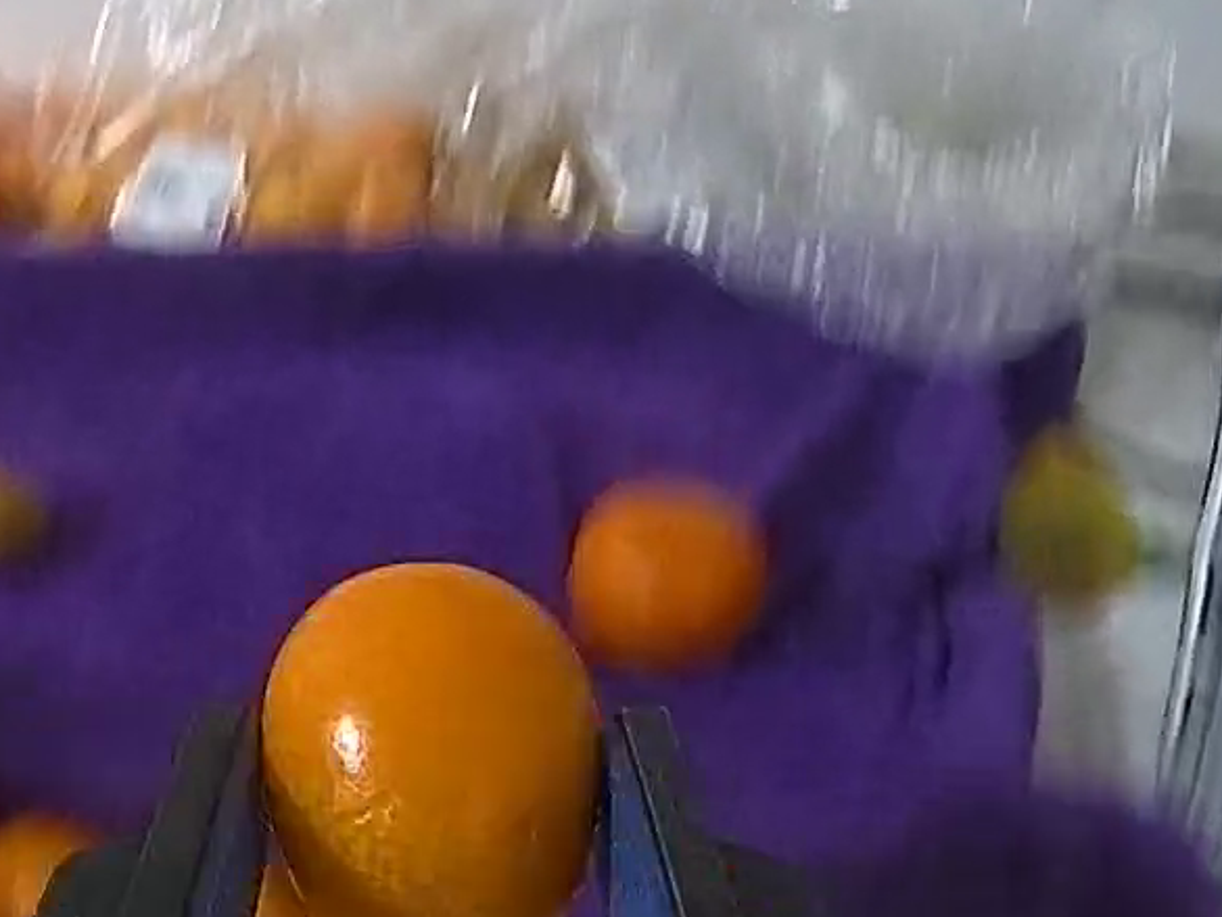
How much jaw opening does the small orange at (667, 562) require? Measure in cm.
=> about 4.2 cm
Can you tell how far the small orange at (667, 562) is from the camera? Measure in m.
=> about 0.261 m
